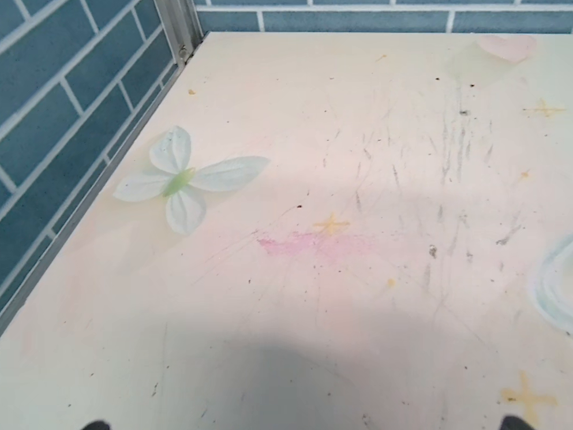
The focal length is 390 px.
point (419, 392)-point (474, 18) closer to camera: point (419, 392)
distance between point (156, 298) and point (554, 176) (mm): 275
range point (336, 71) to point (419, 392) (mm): 276
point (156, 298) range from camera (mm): 242
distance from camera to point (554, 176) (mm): 259
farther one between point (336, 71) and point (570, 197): point (336, 71)
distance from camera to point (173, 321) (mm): 231
